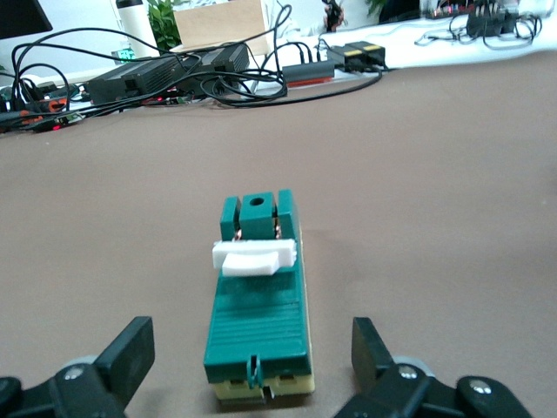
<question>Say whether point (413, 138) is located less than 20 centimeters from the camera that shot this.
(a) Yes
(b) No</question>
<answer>(b) No</answer>
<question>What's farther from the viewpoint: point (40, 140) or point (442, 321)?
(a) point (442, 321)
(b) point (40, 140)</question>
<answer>(b) point (40, 140)</answer>
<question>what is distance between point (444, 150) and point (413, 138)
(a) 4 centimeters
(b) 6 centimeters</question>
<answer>(a) 4 centimeters</answer>
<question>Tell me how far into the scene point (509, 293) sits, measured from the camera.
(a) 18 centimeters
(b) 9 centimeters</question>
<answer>(a) 18 centimeters</answer>
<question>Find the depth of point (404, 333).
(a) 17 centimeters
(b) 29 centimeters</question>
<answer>(a) 17 centimeters</answer>
